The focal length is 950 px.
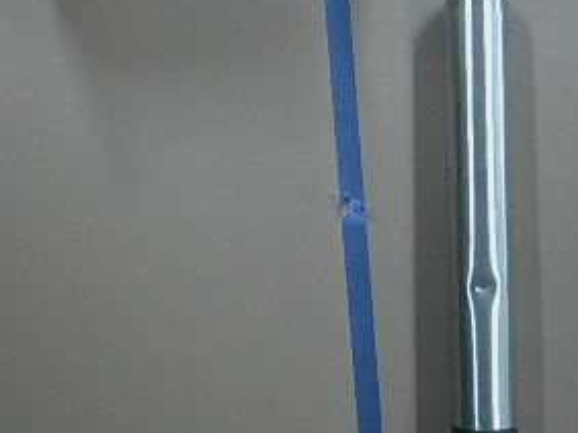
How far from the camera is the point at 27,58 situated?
391 mm

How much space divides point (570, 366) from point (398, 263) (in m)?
0.080

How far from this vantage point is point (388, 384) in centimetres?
38.4

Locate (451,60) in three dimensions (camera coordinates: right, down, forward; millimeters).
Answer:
(63, -60, 373)

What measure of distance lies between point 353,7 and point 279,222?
0.298 feet

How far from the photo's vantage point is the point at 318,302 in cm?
38.6

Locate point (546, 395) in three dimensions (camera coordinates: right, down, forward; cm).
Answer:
(10.4, 7.2, 38.1)

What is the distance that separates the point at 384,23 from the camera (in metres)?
0.384

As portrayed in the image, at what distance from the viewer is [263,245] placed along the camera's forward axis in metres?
0.387

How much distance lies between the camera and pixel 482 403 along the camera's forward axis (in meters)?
0.361

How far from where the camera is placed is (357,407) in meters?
0.385

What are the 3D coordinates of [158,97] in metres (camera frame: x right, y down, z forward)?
(-0.053, -0.048, 0.389)

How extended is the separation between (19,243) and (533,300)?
210mm

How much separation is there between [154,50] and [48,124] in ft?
0.174

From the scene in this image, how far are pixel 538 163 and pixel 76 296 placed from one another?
0.637 feet

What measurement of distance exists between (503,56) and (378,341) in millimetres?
122

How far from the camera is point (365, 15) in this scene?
38.4cm

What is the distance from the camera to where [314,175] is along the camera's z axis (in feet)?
1.265
